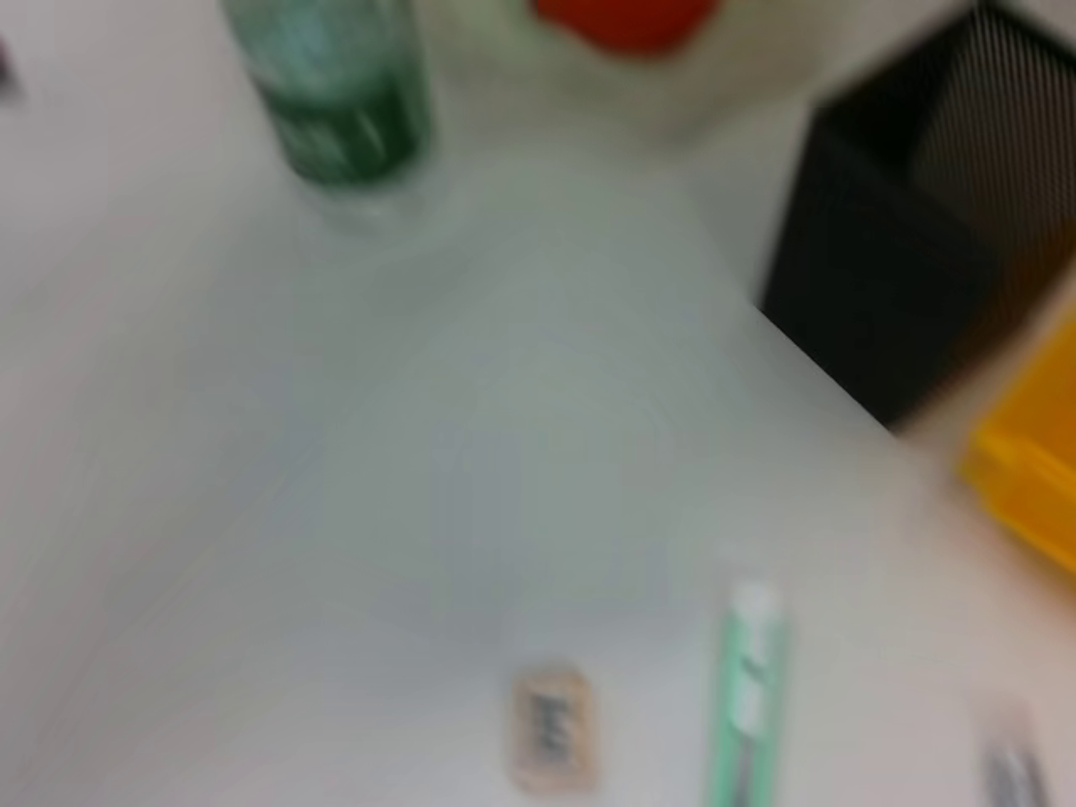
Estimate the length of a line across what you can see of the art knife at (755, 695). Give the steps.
True size ≈ 1.9 cm
Edge pixels: (718, 692), (780, 697)
Apparent size = √((780 − 718)² + (697 − 692)²) = 62 px
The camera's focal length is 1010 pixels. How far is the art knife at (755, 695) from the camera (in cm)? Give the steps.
Distance = focal length × true size ÷ apparent size = 1010 × 1.9 ÷ 62 = 31.0 cm
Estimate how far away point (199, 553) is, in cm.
33.7
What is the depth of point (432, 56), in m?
0.42
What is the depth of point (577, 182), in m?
0.40
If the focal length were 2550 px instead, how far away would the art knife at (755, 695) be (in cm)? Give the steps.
Distance = focal length × true size ÷ apparent size = 2550 × 1.9 ÷ 62 = 78.1 cm
